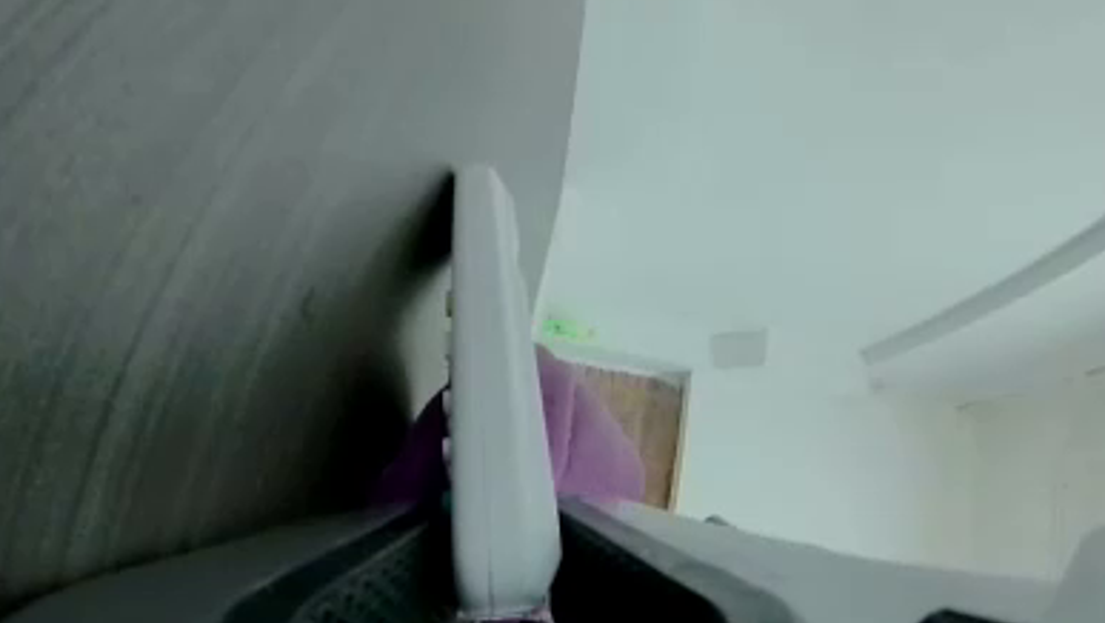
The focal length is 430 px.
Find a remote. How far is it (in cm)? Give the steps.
Pixel: (498, 381)
Edges: (446, 396), (540, 390)
Apparent span = √((540 - 446)² + (396 - 390)²) = 94 px
Real span ≈ 2.2 cm
Depth = focal length × real span / apparent span = 430 × 2.2 / 94 = 10.1 cm
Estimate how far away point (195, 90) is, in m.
0.047
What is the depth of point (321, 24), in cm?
6.7
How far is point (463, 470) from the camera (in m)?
0.087
